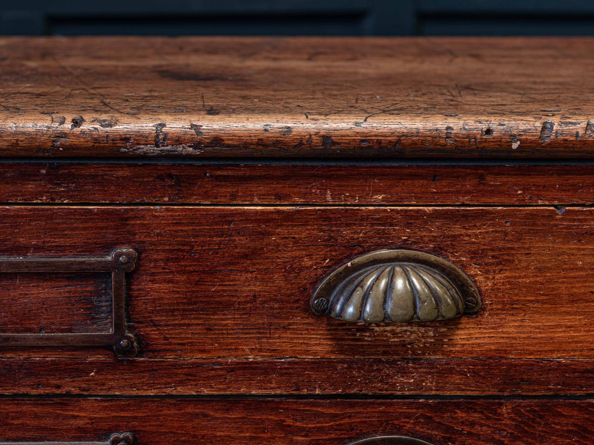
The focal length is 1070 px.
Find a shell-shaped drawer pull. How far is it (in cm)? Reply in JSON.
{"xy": [395, 289], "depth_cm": 53.5}
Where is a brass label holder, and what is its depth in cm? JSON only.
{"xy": [41, 266], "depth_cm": 54.7}
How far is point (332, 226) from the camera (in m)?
0.551
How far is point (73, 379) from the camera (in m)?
0.567
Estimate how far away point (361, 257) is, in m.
0.550
